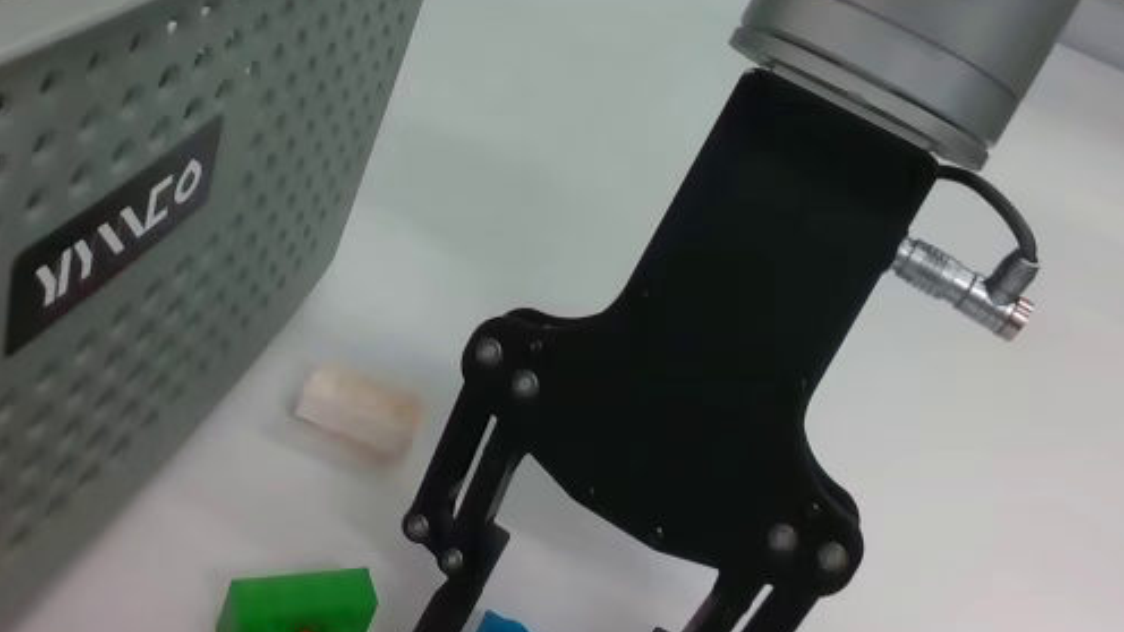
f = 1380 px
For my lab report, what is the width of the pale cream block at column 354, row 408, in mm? Around 18 mm across.
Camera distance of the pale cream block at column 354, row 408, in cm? Estimated at 35.1 cm.
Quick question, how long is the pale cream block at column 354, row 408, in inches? I'd guess 1.2 in.
